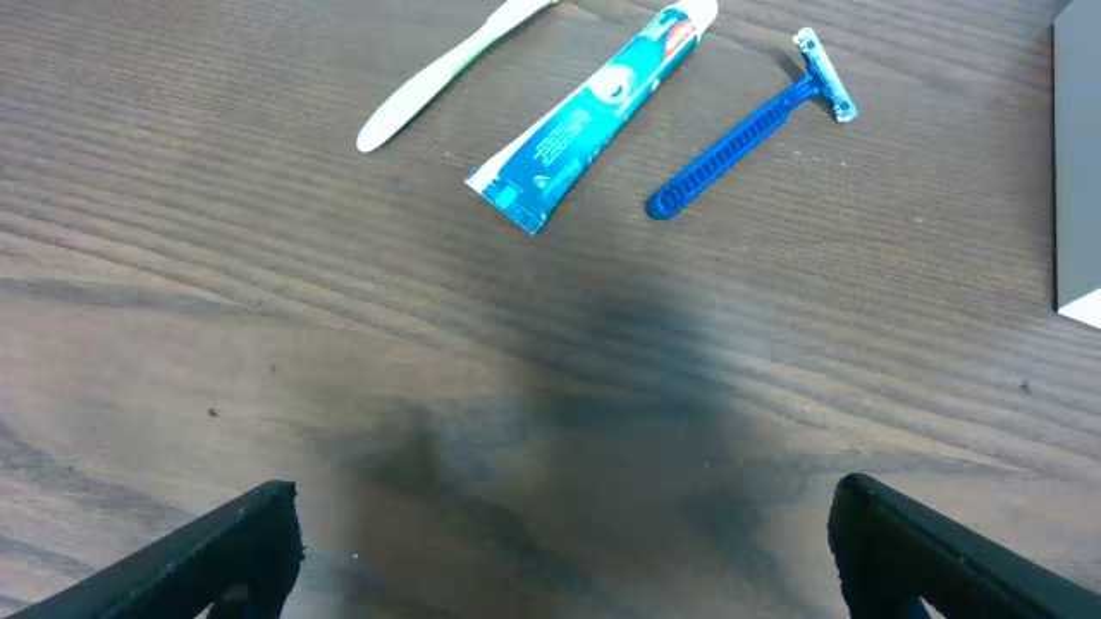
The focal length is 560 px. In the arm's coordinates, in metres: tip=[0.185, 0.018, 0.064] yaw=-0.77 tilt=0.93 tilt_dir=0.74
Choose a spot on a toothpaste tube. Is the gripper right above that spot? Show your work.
Toothpaste tube: pixel (525, 179)
Going straight down, the gripper lands at: (527, 543)
Offset right in the picture ~ -0.004 m
Offset up in the picture ~ 0.124 m
Picture right, in the arm's axes = (cos(yaw), sin(yaw)) = (cos(-0.77), sin(-0.77)) = (0.718, -0.696)
Picture up, in the arm's axes = (-sin(yaw), cos(yaw)) = (0.696, 0.718)
Move = offset right * picture right + offset up * picture up = -0.004 * (0.718, -0.696) + 0.124 * (0.696, 0.718) = (0.083, 0.092) m
New position = tip + move = (0.185, 0.018) + (0.083, 0.092) = (0.268, 0.110) m
Distance to move = sqrt(0.083**2 + 0.092**2) = 0.124 m
Lined up (within 0.02 m)? 0.124 >= 0.02, so no
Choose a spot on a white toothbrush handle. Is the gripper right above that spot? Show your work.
White toothbrush handle: pixel (418, 91)
Going straight down, the gripper lands at: (527, 543)
Offset right in the picture ~ -0.049 m
Offset up in the picture ~ 0.167 m
Picture right, in the arm's axes = (cos(yaw), sin(yaw)) = (cos(-0.77), sin(-0.77)) = (0.718, -0.696)
Picture up, in the arm's axes = (-sin(yaw), cos(yaw)) = (0.696, 0.718)
Move = offset right * picture right + offset up * picture up = -0.049 * (0.718, -0.696) + 0.167 * (0.696, 0.718) = (0.081, 0.154) m
New position = tip + move = (0.185, 0.018) + (0.081, 0.154) = (0.266, 0.172) m
Distance to move = sqrt(0.081**2 + 0.154**2) = 0.174 m
Lined up (within 0.02 m)? 0.174 >= 0.02, so no
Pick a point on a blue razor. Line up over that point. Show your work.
Blue razor: pixel (819, 83)
Going straight down, the gripper lands at: (527, 543)
Offset right in the picture ~ 0.121 m
Offset up in the picture ~ 0.186 m
Picture right, in the arm's axes = (cos(yaw), sin(yaw)) = (cos(-0.77), sin(-0.77)) = (0.718, -0.696)
Picture up, in the arm's axes = (-sin(yaw), cos(yaw)) = (0.696, 0.718)
Move = offset right * picture right + offset up * picture up = 0.121 * (0.718, -0.696) + 0.186 * (0.696, 0.718) = (0.216, 0.049) m
New position = tip + move = (0.185, 0.018) + (0.216, 0.049) = (0.401, 0.067) m
Distance to move = sqrt(0.216**2 + 0.049**2) = 0.221 m
Lined up already (within 0.02 m)? 0.221 >= 0.02, so no
